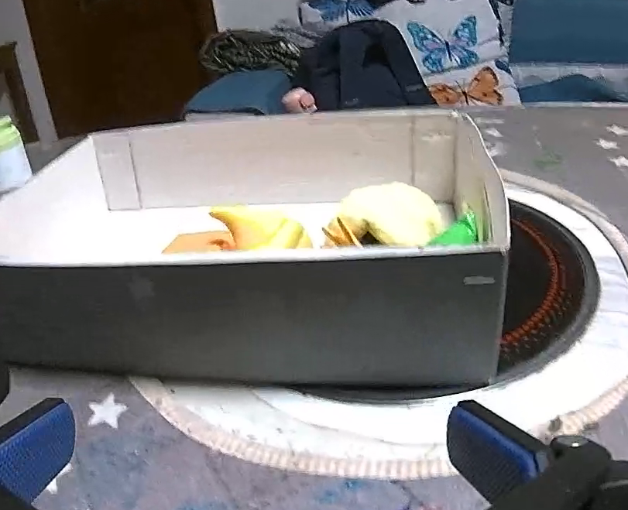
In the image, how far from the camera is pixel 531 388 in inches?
9.31

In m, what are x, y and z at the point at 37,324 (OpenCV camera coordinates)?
(-0.136, 0.034, 0.261)

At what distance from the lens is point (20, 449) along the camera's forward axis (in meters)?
0.095

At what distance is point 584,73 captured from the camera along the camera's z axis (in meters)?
1.650

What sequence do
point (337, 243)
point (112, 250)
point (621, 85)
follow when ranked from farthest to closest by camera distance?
point (621, 85)
point (112, 250)
point (337, 243)

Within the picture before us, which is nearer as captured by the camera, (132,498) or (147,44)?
(132,498)

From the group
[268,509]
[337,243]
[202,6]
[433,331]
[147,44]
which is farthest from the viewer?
[147,44]

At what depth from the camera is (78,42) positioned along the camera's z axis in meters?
2.281

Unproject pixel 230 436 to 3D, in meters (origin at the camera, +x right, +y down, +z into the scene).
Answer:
(-0.034, 0.076, 0.231)

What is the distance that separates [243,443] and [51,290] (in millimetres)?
113

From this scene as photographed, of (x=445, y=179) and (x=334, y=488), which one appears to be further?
(x=445, y=179)

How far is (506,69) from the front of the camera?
1514 millimetres

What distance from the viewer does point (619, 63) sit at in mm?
1627

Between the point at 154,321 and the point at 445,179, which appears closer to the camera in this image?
the point at 154,321

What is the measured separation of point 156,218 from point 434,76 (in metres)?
1.273

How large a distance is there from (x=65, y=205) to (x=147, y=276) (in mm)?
182

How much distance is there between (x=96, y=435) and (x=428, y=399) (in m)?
0.147

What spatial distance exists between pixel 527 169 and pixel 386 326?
0.878ft

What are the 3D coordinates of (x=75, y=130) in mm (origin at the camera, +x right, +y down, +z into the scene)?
(-1059, -567, 2388)

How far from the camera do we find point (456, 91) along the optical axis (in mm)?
1500

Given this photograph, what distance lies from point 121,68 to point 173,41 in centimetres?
28.5

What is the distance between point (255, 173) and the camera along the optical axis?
40.4 cm

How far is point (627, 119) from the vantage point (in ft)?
1.720
